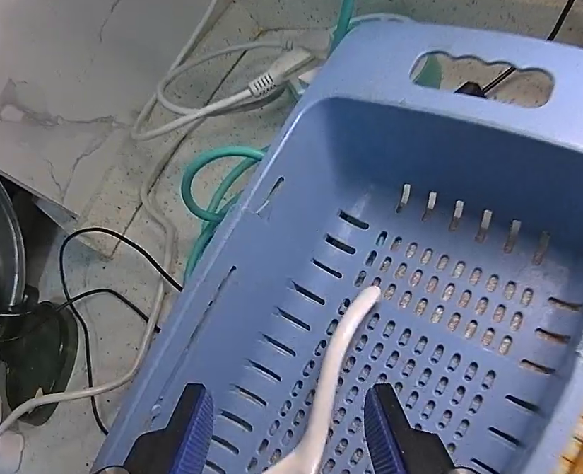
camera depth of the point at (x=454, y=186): 22.7 cm
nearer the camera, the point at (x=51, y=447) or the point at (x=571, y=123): The point at (x=571, y=123)
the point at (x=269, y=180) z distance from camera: 22.6 cm
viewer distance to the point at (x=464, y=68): 29.0 cm
